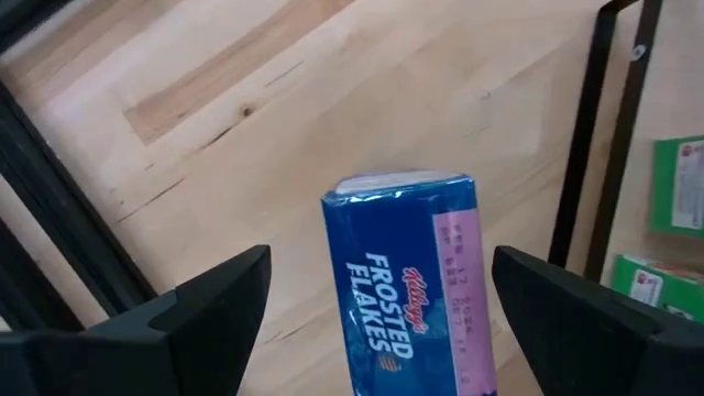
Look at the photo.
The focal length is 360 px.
Q1. Estimate the straight-line distance from the gripper tips to the green box seen at [678, 164].
A1. 144 millimeters

Q2. Would you say the blue cereal box seen at [402, 216] is less than 37 millimeters from the gripper's fingertips? True or false?
A2. true

